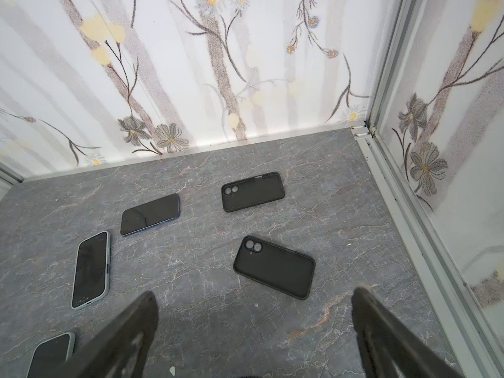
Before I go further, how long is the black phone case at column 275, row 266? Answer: The length of the black phone case at column 275, row 266 is about 152 mm.
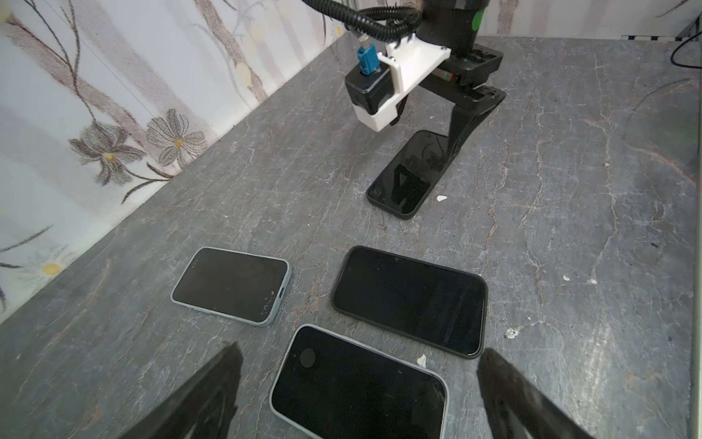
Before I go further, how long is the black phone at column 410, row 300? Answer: The length of the black phone at column 410, row 300 is about 150 mm.
